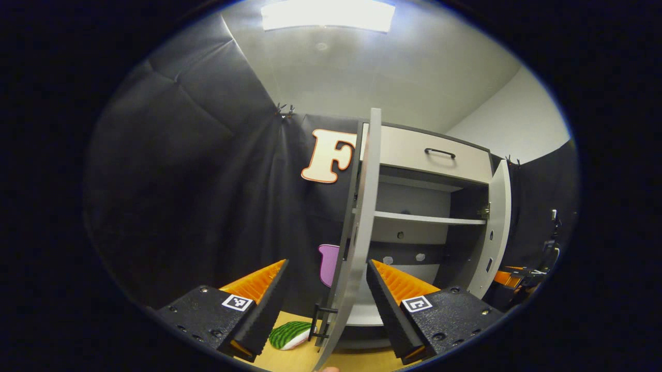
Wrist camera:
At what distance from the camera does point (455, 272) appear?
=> Estimated at 452 mm.
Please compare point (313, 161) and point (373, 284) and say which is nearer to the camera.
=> Point (373, 284).
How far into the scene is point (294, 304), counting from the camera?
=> 658 mm from the camera.
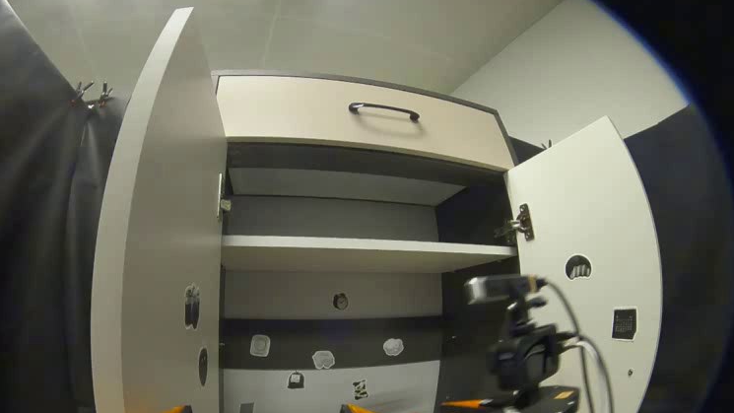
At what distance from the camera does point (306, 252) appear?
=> Estimated at 412 mm.
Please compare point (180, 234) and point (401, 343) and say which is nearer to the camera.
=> Point (180, 234).
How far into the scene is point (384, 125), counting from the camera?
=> 483 mm from the camera.
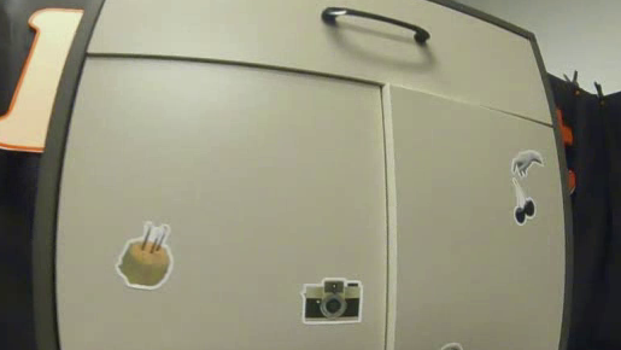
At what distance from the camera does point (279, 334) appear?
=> Estimated at 236 mm.
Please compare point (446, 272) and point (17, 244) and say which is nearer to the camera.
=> Point (446, 272).
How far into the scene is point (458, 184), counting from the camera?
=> 320 mm from the camera.
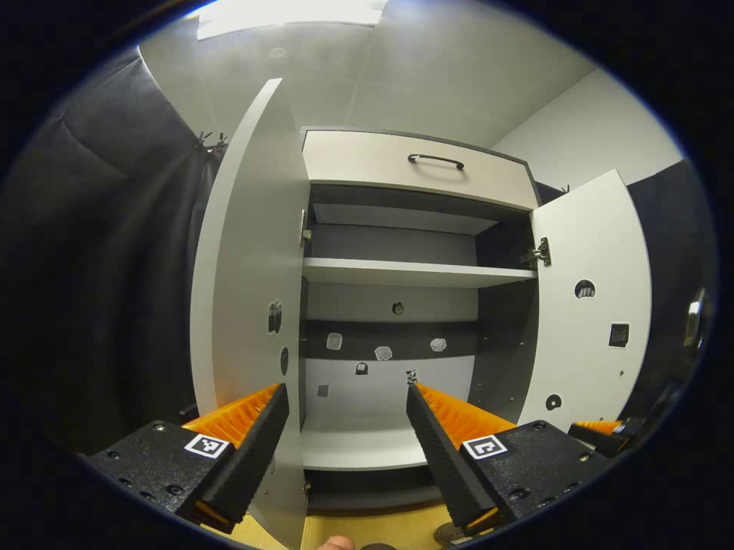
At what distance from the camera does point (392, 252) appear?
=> Estimated at 642 mm.
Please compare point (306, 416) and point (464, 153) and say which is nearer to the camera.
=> Point (464, 153).
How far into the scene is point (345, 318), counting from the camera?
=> 603 mm from the camera.
